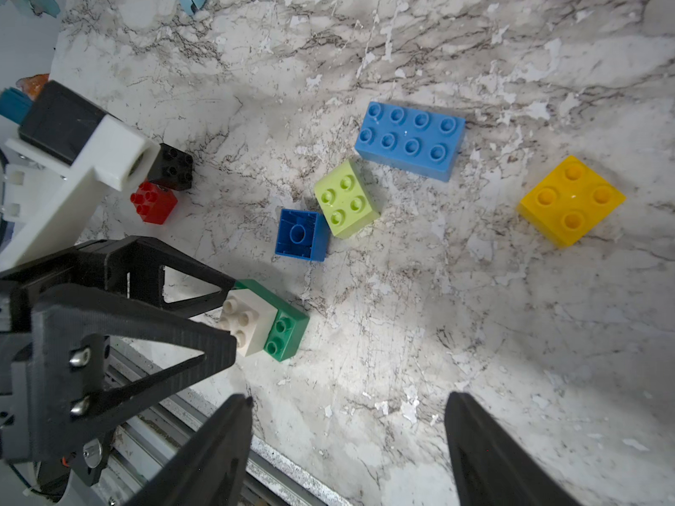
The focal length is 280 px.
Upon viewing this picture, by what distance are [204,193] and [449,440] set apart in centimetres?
27.1

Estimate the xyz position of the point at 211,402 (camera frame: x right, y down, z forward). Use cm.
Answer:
(-11.1, 12.4, 25.3)

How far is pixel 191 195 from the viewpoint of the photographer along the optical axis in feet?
0.930

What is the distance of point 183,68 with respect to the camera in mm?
303

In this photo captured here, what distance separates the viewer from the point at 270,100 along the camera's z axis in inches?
9.92

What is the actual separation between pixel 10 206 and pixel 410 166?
21.9 cm

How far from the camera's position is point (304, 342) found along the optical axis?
0.220m

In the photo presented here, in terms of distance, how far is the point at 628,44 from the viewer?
0.500ft

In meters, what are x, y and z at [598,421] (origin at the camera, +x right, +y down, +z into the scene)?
(0.135, 0.082, 0.146)

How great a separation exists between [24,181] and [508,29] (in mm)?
288

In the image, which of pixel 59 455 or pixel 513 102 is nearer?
pixel 59 455

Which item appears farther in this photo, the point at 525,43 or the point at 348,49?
the point at 348,49

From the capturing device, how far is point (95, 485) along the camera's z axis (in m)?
0.296

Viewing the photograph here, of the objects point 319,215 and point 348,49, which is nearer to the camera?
point 319,215

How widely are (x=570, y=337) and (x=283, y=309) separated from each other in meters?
0.176

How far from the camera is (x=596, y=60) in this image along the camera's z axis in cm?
15.8

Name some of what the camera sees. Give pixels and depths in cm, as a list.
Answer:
- long green brick (289, 334): 20.3 cm
- lime brick (346, 199): 19.3 cm
- white brick (247, 321): 19.5 cm
- worktop (504, 327): 16.6 cm

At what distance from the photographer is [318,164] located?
0.227m
